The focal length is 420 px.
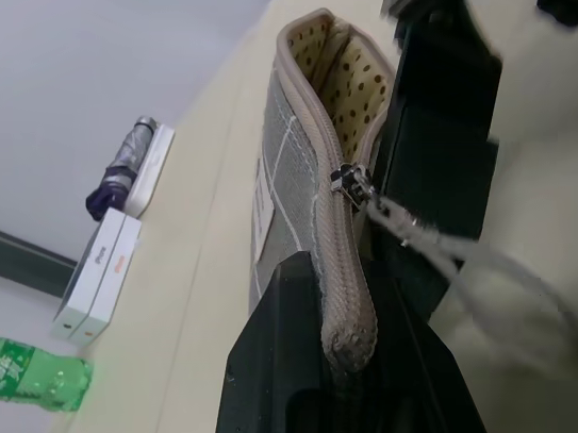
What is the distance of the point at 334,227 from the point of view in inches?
2.92

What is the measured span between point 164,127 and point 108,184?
0.584ft

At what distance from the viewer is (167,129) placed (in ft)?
2.555

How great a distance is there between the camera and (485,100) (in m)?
0.122

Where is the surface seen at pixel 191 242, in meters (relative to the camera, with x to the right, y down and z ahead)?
(-0.094, 0.025, 0.403)

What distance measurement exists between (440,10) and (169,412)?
0.895 ft

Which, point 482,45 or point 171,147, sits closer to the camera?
point 482,45

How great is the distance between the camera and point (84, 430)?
0.409 meters

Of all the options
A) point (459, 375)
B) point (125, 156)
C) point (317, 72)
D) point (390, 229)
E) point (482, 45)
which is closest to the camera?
point (459, 375)

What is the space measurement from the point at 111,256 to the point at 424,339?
570 mm

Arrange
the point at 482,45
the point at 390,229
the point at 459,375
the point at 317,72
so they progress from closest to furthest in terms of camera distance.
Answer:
the point at 459,375
the point at 390,229
the point at 482,45
the point at 317,72

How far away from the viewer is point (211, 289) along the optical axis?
12.14 inches

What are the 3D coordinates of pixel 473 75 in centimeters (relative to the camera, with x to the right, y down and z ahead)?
(5.1, -4.0, 11.8)

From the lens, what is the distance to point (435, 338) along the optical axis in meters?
0.065

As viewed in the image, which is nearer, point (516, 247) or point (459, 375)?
point (459, 375)

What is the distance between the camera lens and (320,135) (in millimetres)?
100

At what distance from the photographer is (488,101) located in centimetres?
12.2

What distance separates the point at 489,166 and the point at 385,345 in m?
0.078

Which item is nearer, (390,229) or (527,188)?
(390,229)

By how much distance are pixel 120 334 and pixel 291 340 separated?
45.1 cm

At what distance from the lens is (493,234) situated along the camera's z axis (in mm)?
131

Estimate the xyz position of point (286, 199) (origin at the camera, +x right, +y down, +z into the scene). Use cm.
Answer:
(-0.1, -0.5, 12.1)

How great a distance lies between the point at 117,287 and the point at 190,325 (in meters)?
0.279
